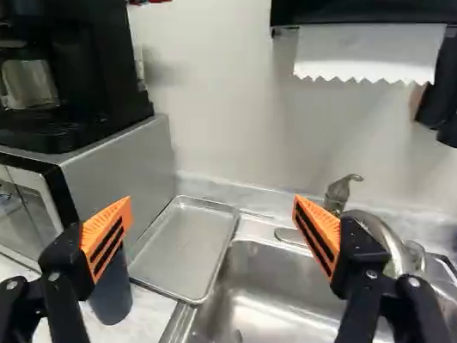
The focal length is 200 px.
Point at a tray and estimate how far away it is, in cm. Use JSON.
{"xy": [180, 251], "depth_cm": 53.1}
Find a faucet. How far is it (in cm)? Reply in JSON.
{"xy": [402, 251], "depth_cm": 30.4}
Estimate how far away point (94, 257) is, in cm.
12.6
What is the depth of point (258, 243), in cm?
55.7
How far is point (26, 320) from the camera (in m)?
0.101
